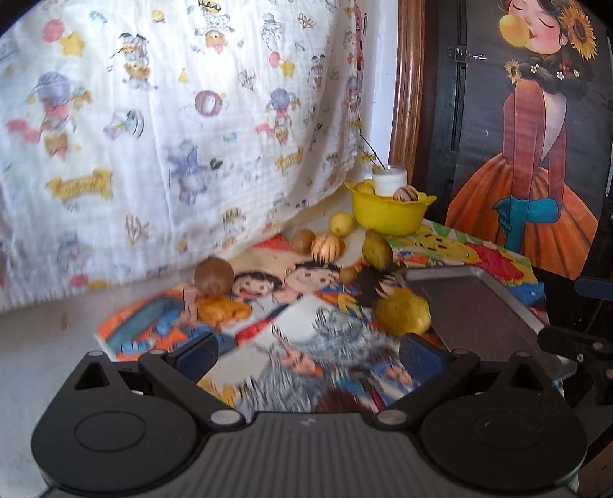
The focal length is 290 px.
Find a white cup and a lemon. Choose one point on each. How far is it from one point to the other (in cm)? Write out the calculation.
White cup: pixel (389, 177), depth ≈ 57.9 cm
Lemon: pixel (341, 223), depth ≈ 59.3 cm
Difference in the image plane ≈ 14.5 cm
Depth difference = 59.3 − 57.9 = 1.4 cm
Total distance = √(difference in the image plane² + depth difference²) = √(14.5² + 1.4²) = 14.6 cm
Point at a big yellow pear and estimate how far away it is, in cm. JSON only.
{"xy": [402, 312], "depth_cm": 30.8}
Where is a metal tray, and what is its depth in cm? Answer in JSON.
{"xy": [479, 307], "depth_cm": 39.0}
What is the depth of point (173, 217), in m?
0.29
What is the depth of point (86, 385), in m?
0.06
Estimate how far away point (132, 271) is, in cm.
27.7
